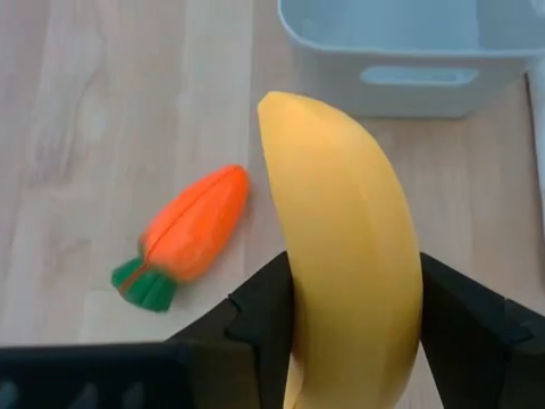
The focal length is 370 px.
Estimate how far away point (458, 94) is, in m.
0.202
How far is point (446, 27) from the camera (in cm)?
25.3
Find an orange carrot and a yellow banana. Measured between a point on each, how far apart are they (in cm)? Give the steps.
Orange carrot: pixel (186, 232), depth: about 19.2 cm
Yellow banana: pixel (340, 194), depth: about 8.1 cm
Difference across the image: about 7.7 cm
Depth difference = 19.2 - 8.1 = 11.1 cm
Total distance = sqrt(difference across the image^2 + depth difference^2) = sqrt(7.7^2 + 11.1^2) = 13.5 cm
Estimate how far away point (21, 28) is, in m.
0.249
